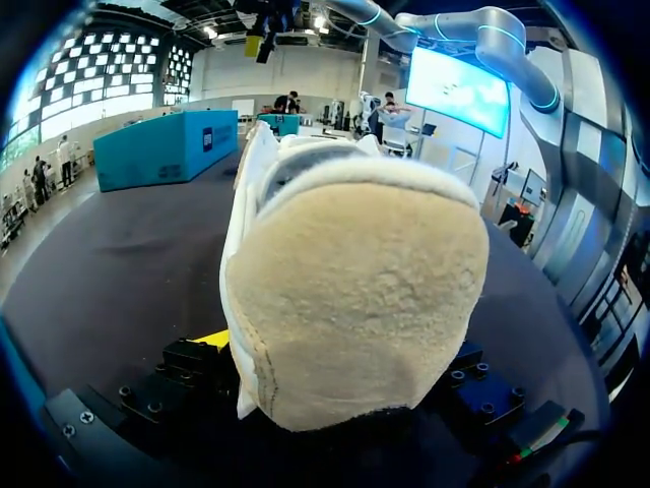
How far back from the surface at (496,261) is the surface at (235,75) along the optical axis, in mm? ~3510mm
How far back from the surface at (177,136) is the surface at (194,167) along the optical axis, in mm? ~71mm
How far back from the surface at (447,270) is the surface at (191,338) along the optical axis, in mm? ~73mm
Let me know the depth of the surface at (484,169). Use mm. ~2409mm
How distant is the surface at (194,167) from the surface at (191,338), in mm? ~371mm
